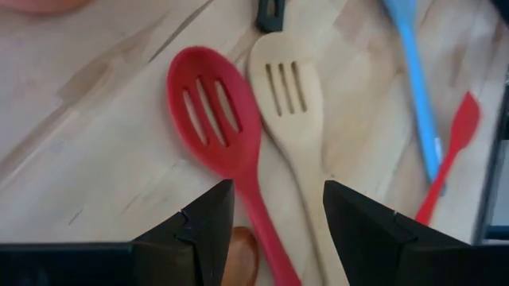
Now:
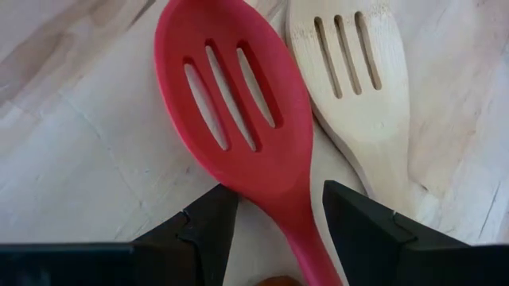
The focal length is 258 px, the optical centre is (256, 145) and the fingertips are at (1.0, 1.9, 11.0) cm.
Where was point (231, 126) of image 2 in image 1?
[210, 130]
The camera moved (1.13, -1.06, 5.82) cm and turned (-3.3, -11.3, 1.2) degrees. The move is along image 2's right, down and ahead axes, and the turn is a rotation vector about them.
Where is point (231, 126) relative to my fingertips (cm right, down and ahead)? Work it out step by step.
In image 1: (210, 130)
Lens distortion: small
Without the rotation = (210, 130) rotated by (3.3, 11.3, -1.2) degrees = (261, 116)
Disparity in x = 261 - 231 = 30 px
Pixels from centre = 261 - 256 = 5 px
Depth = (focal length * move right - pixels from centre * move ahead) / disparity = (258 * 1.13 - 5 * 5.82) / 30 = (291.54 - 29.1) / 30 = 262.44 / 30 = 8.7 cm
Right of the camera = (x - centre x) * depth / focal length = (231 - 256) * 8.7 / 258 = -0.8 cm
Down from the camera = (y - centre y) * depth / focal length = (126 - 145) * 8.7 / 258 = -0.6 cm
From the fingertips = (right, down, depth) - fingertips = (-0.8, -0.6, 8.7) - (1.0, 1.9, 11.0) = (-1.8, -2.5, -2.3) cm
Between the fingers? no
